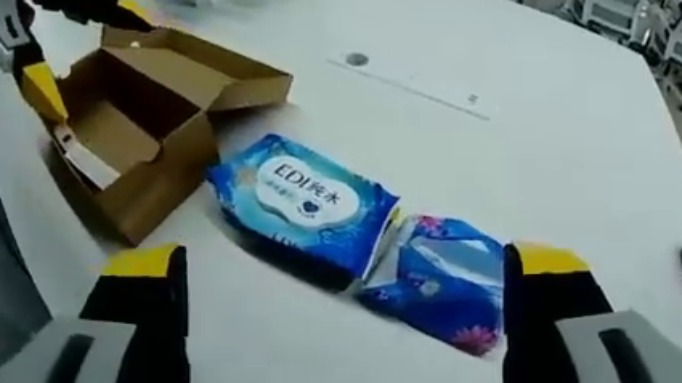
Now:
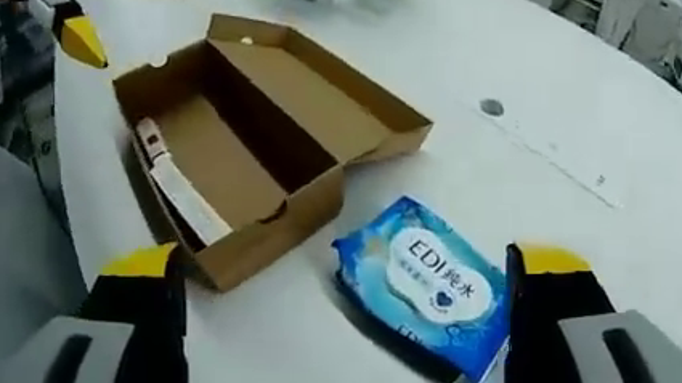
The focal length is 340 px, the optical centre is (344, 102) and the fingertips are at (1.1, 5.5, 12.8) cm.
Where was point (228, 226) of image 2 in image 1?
[118, 173]
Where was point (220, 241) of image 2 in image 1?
[112, 184]
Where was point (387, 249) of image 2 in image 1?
[255, 174]
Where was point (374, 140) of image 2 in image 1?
[222, 86]
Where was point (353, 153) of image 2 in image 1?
[210, 100]
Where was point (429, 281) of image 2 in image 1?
[294, 194]
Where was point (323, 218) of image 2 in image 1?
[203, 165]
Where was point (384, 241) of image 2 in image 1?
[253, 169]
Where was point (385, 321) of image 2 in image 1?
[260, 231]
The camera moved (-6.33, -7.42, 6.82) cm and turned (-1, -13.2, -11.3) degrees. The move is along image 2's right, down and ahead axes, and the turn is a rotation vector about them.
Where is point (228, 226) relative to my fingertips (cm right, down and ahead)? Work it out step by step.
In image 1: (118, 173)
Lens distortion: large, but it mostly cancels out here
Without the rotation = (118, 173) rotated by (1, 13.2, 11.3) degrees = (210, 126)
Parallax in y = 126 - 226 = -100 px
Pixels from centre = 126 - 102 = 24 px
Depth = (focal length · move down - pixels from centre · move ahead) / parallax = (340 · (-7.42) - 24 · 6.82) / (-100) = (-2522.8 - 163.68) / (-100) = -2686.48 / (-100) = 26.9 cm
Right of the camera ≈ -10.1 cm
Down from the camera ≈ 10.8 cm
Offset = (right, down, depth) - fingertips = (-10.1, 10.8, 26.9) - (1.1, 5.5, 12.8) = (-11.2, 5.3, 14.1) cm
If I closed now, would that point be between the fingertips? no
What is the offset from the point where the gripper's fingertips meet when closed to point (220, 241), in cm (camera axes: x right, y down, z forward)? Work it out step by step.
In image 1: (112, 184)
Lens distortion: too large to triangulate
Depth ≈ 22.7 cm
Right of the camera ≈ -9.3 cm
Down from the camera ≈ 10.4 cm
Offset = (right, down, depth) - fingertips = (-9.3, 10.4, 22.7) - (1.1, 5.5, 12.8) = (-10.4, 4.9, 9.9) cm
If I closed now, would that point be between the fingertips? no
